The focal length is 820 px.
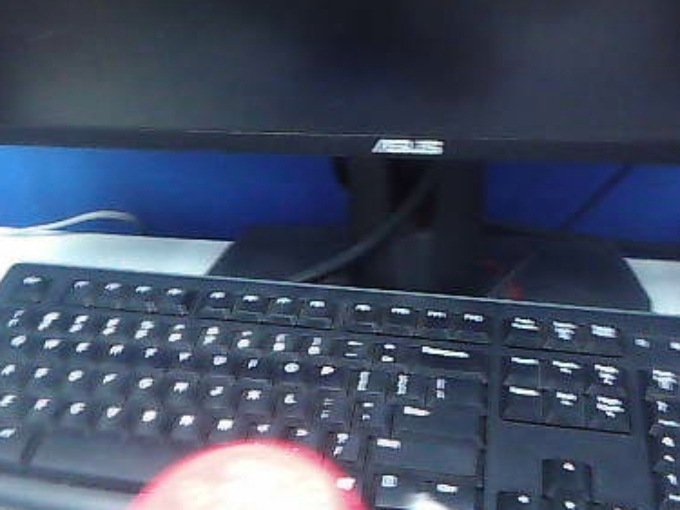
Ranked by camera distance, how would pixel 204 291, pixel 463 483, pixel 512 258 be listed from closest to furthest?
pixel 463 483 < pixel 204 291 < pixel 512 258

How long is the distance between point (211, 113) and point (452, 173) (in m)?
0.131

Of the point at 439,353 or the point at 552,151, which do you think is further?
the point at 439,353

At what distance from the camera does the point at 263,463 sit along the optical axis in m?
0.111

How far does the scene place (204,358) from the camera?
0.430 metres

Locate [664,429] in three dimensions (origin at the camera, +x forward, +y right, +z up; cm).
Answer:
(38.3, 14.6, -7.8)

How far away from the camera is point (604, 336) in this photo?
42.6cm

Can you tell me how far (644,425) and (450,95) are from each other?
17.4cm

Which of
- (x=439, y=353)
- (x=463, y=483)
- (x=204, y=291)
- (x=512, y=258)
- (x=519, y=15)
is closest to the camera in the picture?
(x=519, y=15)

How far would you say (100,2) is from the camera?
0.364 meters

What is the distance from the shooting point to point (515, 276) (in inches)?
19.98

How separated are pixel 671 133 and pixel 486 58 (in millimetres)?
86

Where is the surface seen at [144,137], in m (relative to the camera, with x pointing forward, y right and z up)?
(0.400, -0.096, 0.058)

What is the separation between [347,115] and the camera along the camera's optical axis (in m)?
0.378

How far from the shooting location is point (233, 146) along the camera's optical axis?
396mm

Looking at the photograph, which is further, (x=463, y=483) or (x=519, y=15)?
(x=463, y=483)

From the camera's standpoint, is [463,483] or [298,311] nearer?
[463,483]

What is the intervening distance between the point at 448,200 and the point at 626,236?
18.1cm

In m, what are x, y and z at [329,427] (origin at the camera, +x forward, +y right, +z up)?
(0.393, -0.005, -0.081)

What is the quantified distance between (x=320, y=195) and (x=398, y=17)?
22.6cm

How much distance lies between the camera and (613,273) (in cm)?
51.5

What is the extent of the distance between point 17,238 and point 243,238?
0.172 m

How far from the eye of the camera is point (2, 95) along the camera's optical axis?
399mm
